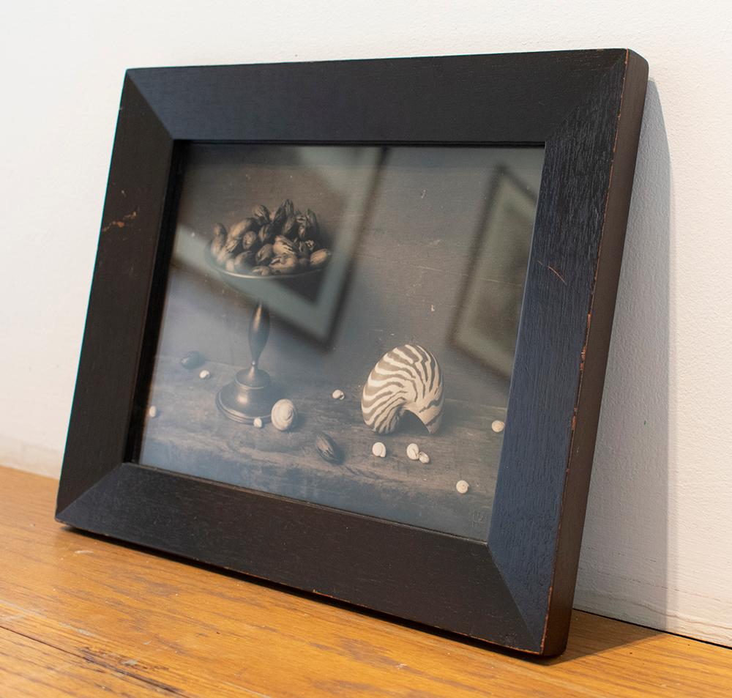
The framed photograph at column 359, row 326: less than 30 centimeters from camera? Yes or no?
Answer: no
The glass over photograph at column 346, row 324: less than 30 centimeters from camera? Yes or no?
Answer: no
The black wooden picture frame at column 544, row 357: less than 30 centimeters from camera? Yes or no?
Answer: no
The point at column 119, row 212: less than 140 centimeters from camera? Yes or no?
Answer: yes
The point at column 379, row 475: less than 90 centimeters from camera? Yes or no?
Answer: yes
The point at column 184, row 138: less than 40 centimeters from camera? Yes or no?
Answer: no
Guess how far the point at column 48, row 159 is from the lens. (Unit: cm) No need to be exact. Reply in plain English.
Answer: Measured from the camera, the point at column 48, row 159 is 86 centimeters away.
